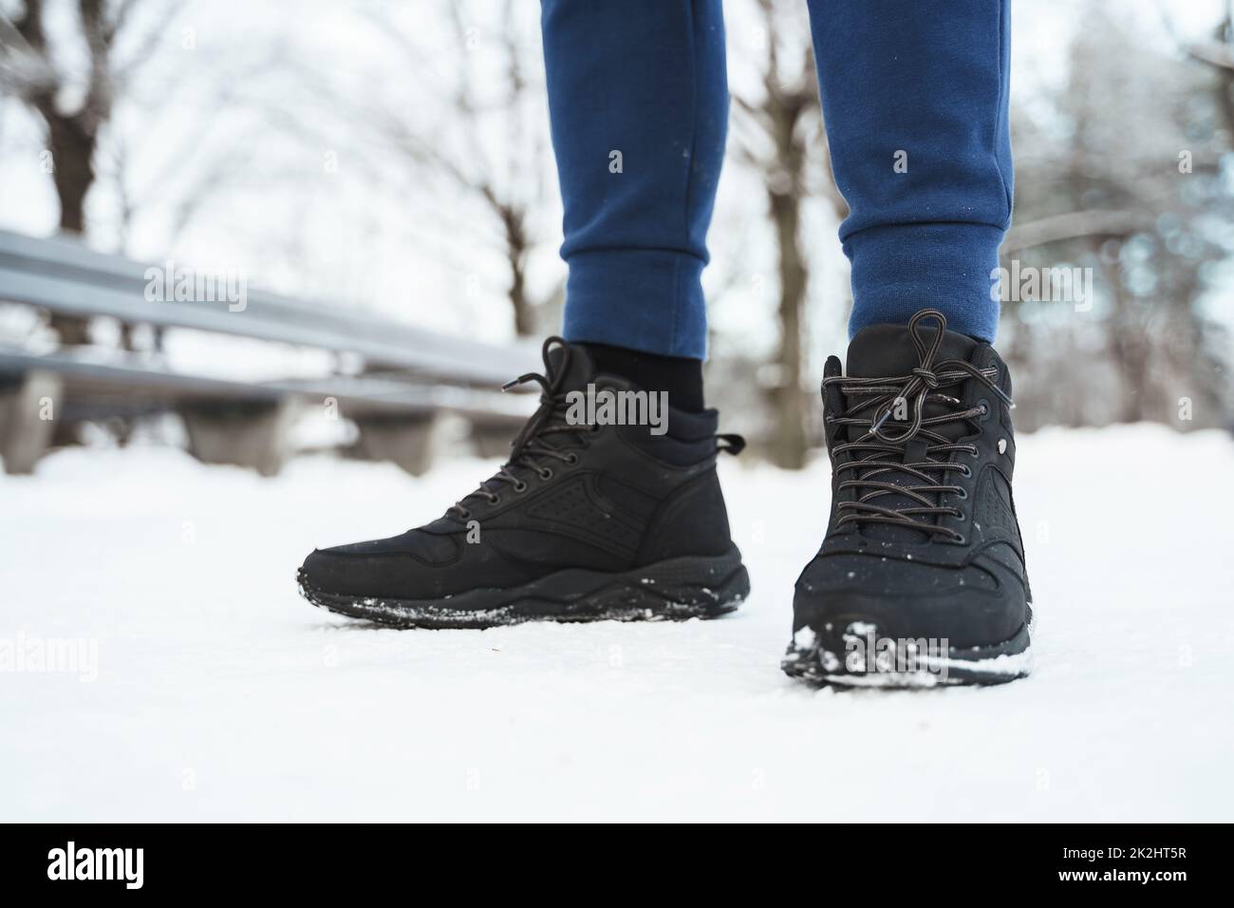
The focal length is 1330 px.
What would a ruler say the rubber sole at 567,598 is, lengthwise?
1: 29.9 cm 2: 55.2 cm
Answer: 1: 29.9 cm
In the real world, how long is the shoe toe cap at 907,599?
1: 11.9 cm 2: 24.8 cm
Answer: 1: 11.9 cm
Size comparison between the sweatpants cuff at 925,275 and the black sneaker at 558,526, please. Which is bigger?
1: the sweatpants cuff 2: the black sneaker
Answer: 2: the black sneaker
